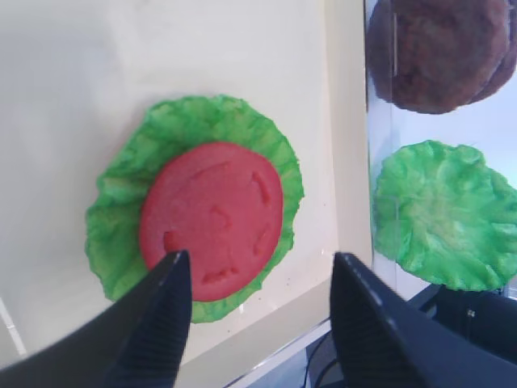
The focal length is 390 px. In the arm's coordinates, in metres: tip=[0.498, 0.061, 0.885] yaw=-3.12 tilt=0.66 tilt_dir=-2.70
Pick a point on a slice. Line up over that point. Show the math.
Slice: at (212, 205)
Where the gripper would land: (172, 225)
Gap right in the image ≈ 0.021 m
Gap up in the image ≈ 0.006 m
Image right, in the arm's axes = (cos(yaw), sin(yaw)) = (cos(-3.12), sin(-3.12)) = (-1.000, -0.022)
Image up, in the arm's axes = (-sin(yaw), cos(yaw)) = (0.022, -1.000)
Move = gap right · image right + gap up · image up = 0.021 · (-1.000, -0.022) + 0.006 · (0.022, -1.000) = (-0.021, -0.006) m
Goal = tip + move = (0.498, 0.061) + (-0.021, -0.006) = (0.477, 0.055) m
Length of the move = √((-0.021)² + (-0.006)²) = 0.022 m
Already lined up (within 0.02 m)? 0.022 ≥ 0.02, so no
